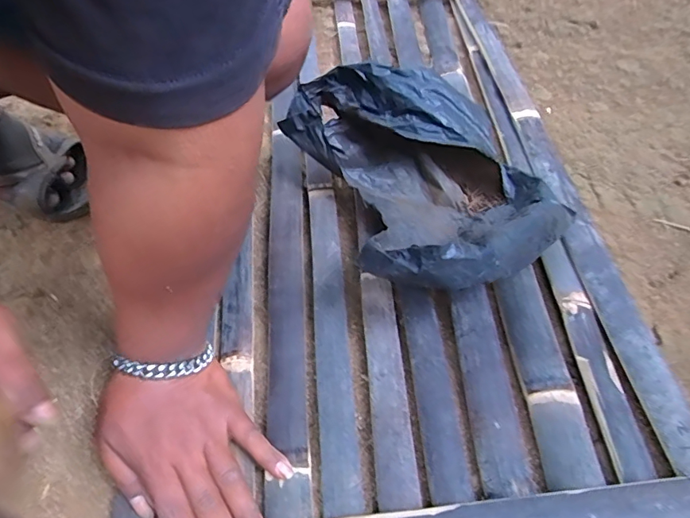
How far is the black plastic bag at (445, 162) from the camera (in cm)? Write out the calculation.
Edges: (322, 74), (503, 277)
Actual span ≈ 28.1 cm
Span in the image = √((503 - 322)² + (277 - 74)²) = 272 px
Focal length ≈ 490 px
Depth = focal length × actual span / span in the image = 490 × 28.1 / 272 = 50.6 cm
